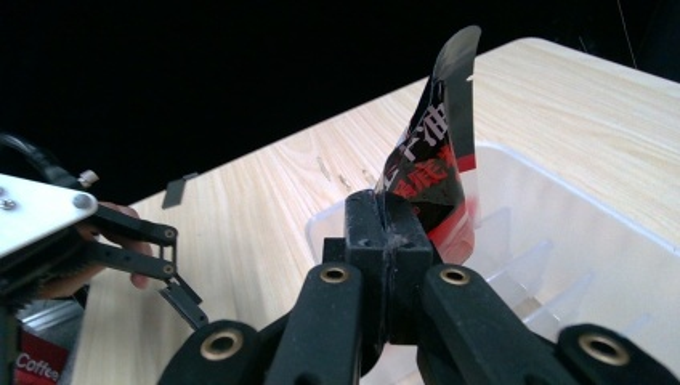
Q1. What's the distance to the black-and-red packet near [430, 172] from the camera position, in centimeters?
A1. 10.9

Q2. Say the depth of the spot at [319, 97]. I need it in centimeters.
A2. 100.1

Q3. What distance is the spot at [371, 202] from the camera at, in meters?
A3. 0.108

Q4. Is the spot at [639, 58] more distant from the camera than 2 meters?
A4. No

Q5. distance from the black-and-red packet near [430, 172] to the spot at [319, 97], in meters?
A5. 0.935

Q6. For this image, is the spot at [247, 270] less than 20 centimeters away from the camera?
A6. No

